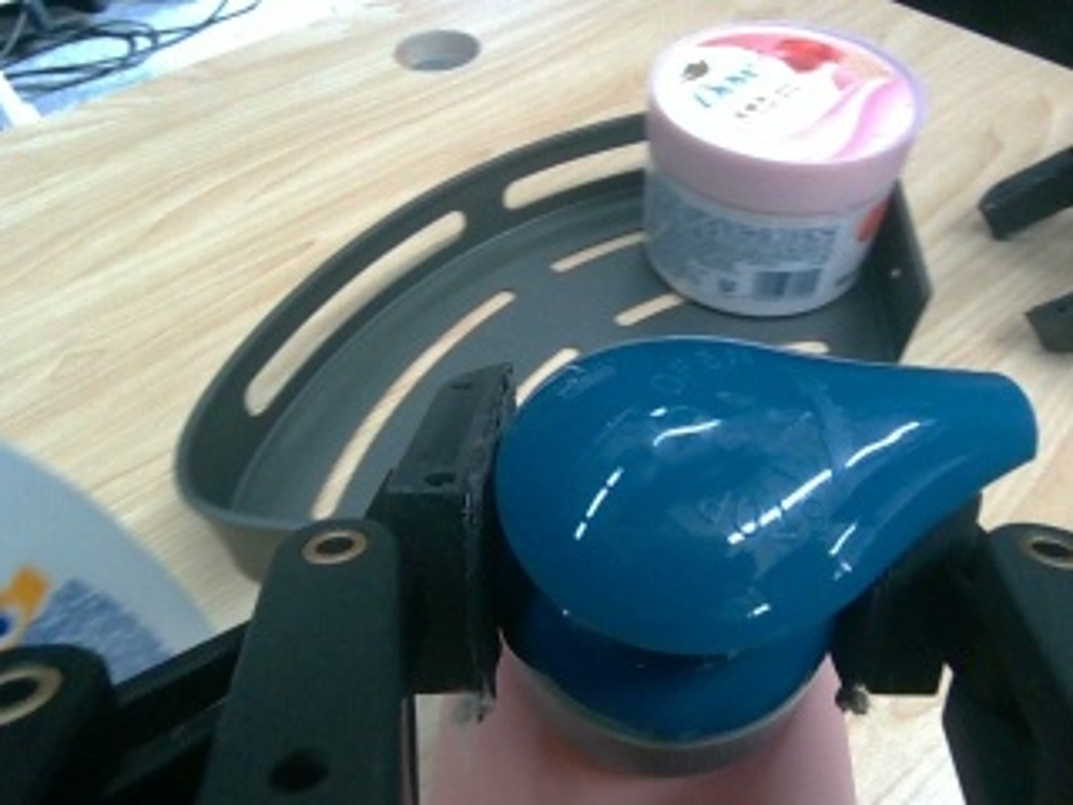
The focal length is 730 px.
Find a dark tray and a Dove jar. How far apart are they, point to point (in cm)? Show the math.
Dark tray: pixel (377, 350), depth ≈ 27.4 cm
Dove jar: pixel (782, 102), depth ≈ 25.1 cm
Gap across the image ≈ 16.9 cm
Depth gap = 27.4 − 25.1 = 2.3 cm
Distance = √(gap across the image² + depth gap²) = √(16.9² + 2.3²) = 17.1 cm
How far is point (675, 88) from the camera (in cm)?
25.8
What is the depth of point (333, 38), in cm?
43.4
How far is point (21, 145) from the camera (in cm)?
36.6
